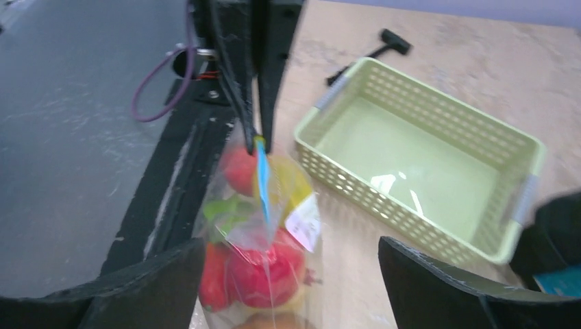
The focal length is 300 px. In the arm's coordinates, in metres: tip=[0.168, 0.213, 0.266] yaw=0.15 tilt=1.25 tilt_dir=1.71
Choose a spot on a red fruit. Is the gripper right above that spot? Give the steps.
Red fruit: at (267, 272)
Spot straight below the gripper: (286, 279)
Offset right in the picture ≈ -0.016 m
Offset up in the picture ≈ 0.004 m
Picture right, in the arm's axes = (cos(yaw), sin(yaw)) = (cos(0.15), sin(0.15)) = (0.989, 0.149)
Picture up, in the arm's axes = (-sin(yaw), cos(yaw)) = (-0.149, 0.989)
Move = offset right × picture right + offset up × picture up = -0.016 × (0.989, 0.149) + 0.004 × (-0.149, 0.989) = (-0.016, 0.002) m
Goal = tip + move = (0.168, 0.213) + (-0.016, 0.002) = (0.152, 0.215) m
Length of the move = √((-0.016)² + 0.002²) = 0.016 m
Lined up (within 0.02 m)? 0.016 < 0.02, so yes
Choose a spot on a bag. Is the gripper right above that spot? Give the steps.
Bag: at (244, 277)
Spot straight below the gripper: (286, 279)
Offset right in the picture ≈ -0.034 m
Offset up in the picture ≈ 0.001 m
Picture right, in the arm's axes = (cos(yaw), sin(yaw)) = (cos(0.15), sin(0.15)) = (0.989, 0.149)
Picture up, in the arm's axes = (-sin(yaw), cos(yaw)) = (-0.149, 0.989)
Move = offset right × picture right + offset up × picture up = -0.034 × (0.989, 0.149) + 0.001 × (-0.149, 0.989) = (-0.034, -0.004) m
Goal = tip + move = (0.168, 0.213) + (-0.034, -0.004) = (0.134, 0.209) m
Length of the move = √((-0.034)² + (-0.004)²) = 0.034 m
Lined up (within 0.02 m)? 0.034 ≥ 0.02, so no
